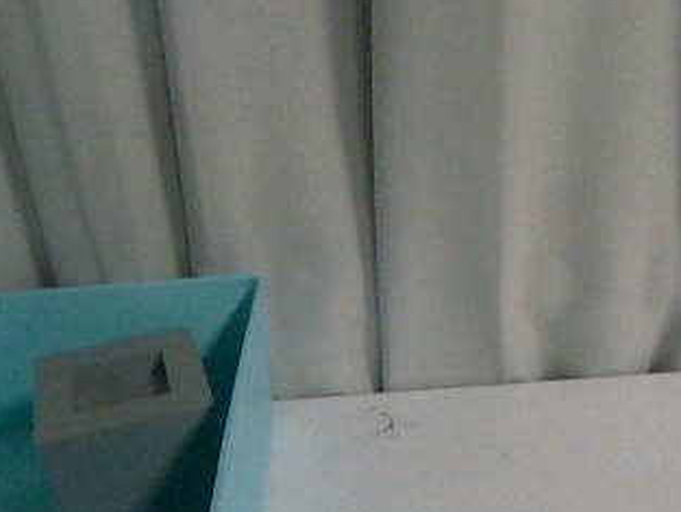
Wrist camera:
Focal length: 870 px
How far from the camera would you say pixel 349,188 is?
Roughly 53.0 cm

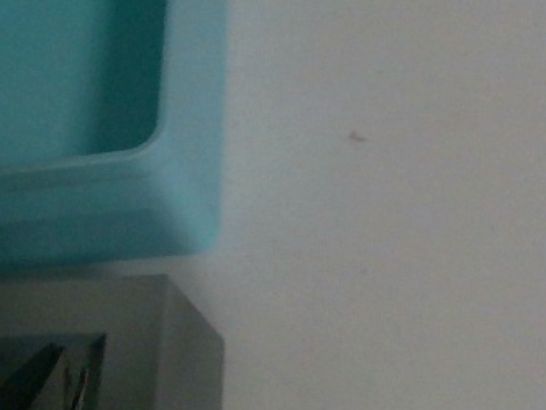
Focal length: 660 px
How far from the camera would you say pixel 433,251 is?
Roughly 30.1 cm

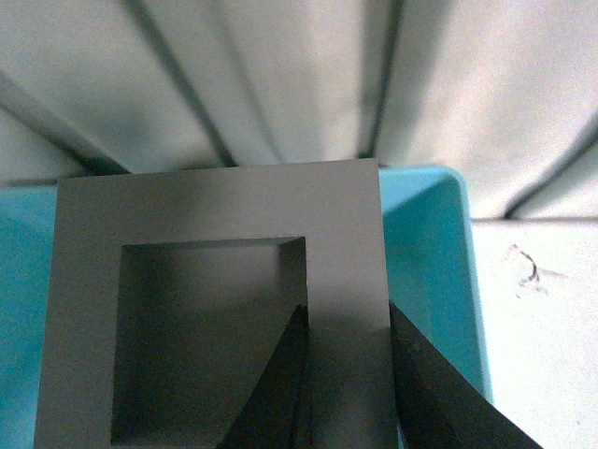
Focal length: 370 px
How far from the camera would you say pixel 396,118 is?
Roughly 17.4 cm

